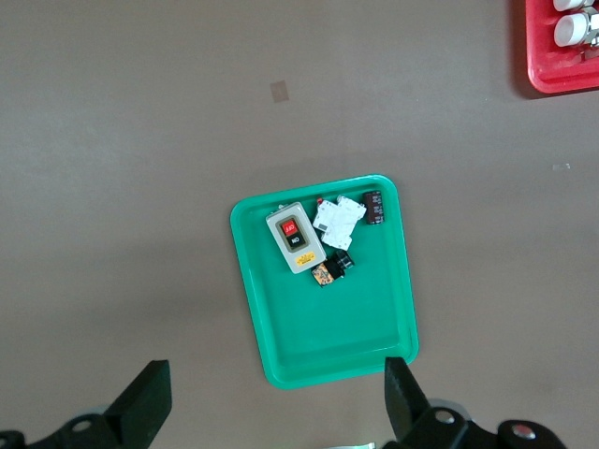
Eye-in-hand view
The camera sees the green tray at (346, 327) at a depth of 62.7 cm.
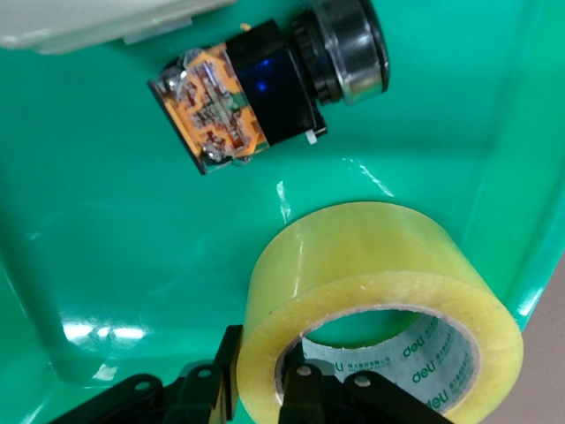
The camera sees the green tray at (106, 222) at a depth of 14.5 cm.
